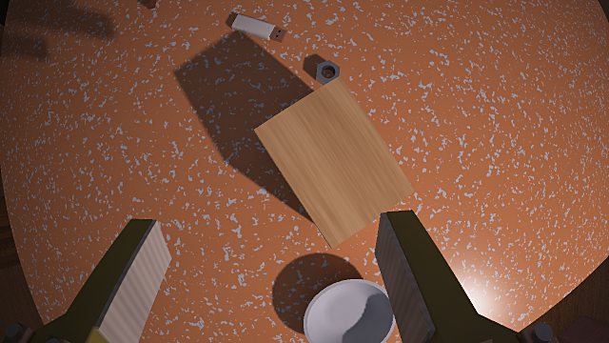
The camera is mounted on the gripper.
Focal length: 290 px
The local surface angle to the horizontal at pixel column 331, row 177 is 0 deg.
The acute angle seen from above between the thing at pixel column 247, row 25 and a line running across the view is 22 deg.
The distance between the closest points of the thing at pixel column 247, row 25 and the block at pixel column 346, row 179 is 2.7 inches.
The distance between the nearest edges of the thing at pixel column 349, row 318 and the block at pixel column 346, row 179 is 1.6 inches.
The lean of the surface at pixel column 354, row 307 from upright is 90 deg.
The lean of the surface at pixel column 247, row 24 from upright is 88 deg.
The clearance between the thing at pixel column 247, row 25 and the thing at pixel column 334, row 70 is 1.6 inches.
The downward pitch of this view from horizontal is 88 deg.
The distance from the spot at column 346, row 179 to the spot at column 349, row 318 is 5.6 inches.
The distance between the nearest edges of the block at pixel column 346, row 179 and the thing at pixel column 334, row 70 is 0.6 inches.
